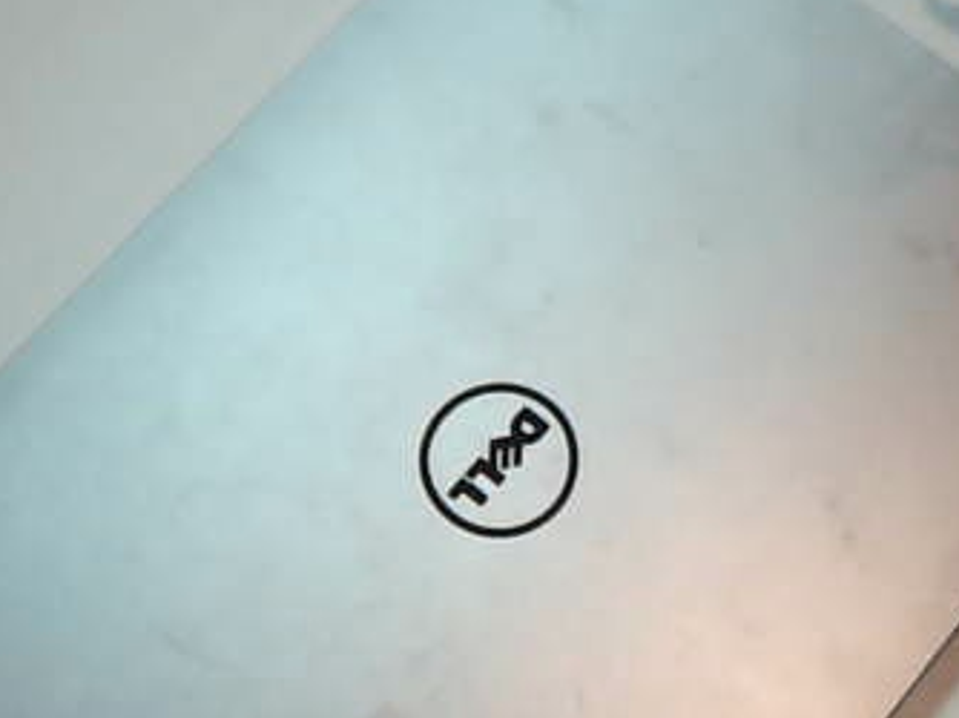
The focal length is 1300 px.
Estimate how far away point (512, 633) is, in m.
0.318
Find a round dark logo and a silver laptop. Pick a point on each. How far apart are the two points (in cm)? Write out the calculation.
Round dark logo: pixel (501, 455), depth ~ 32.8 cm
Silver laptop: pixel (443, 555), depth ~ 32.2 cm
Offset in the image plane ~ 2.9 cm
Depth offset = 32.8 - 32.2 = 0.6 cm
Total distance = sqrt(offset in the image plane**2 + depth offset**2) = sqrt(2.9**2 + 0.6**2) = 3.0 cm
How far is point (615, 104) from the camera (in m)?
0.350
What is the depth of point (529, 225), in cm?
34.2
